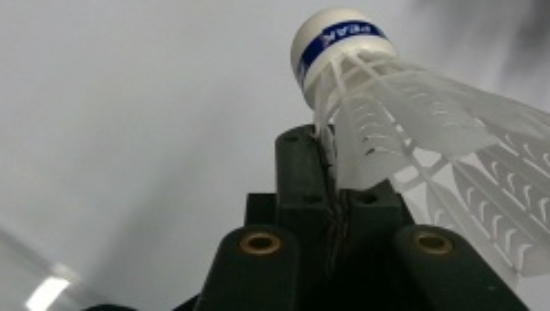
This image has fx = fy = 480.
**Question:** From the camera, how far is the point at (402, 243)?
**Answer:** 0.076 meters

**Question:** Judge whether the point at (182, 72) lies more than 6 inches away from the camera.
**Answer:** yes

